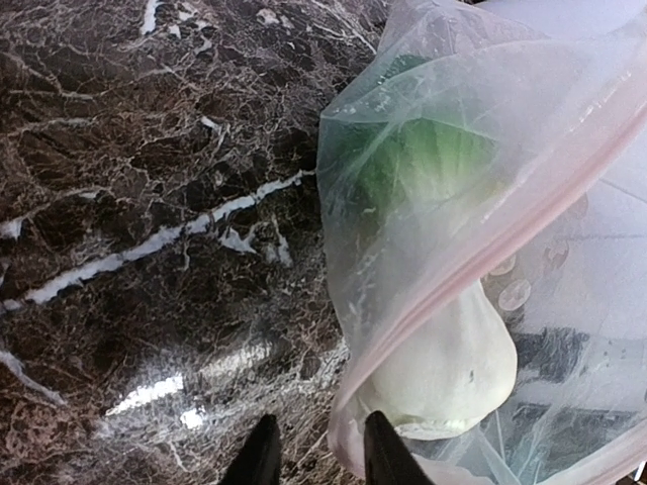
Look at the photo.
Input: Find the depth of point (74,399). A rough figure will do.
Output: around 10 cm
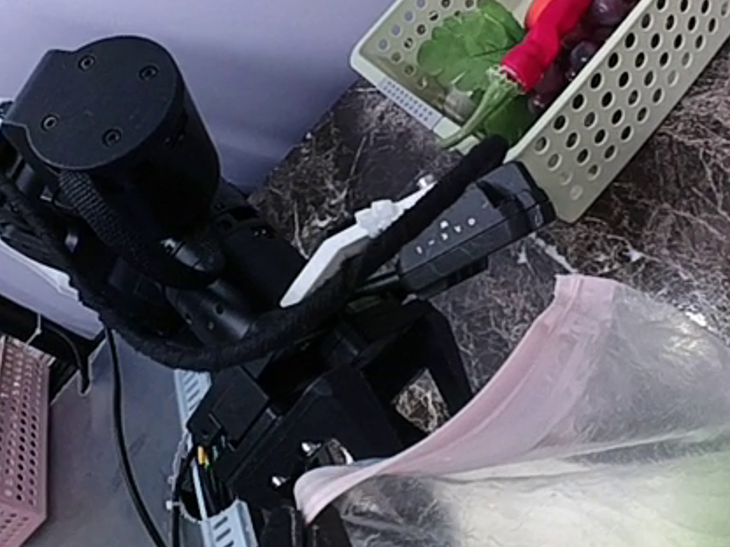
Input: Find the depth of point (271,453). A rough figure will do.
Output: around 20 cm
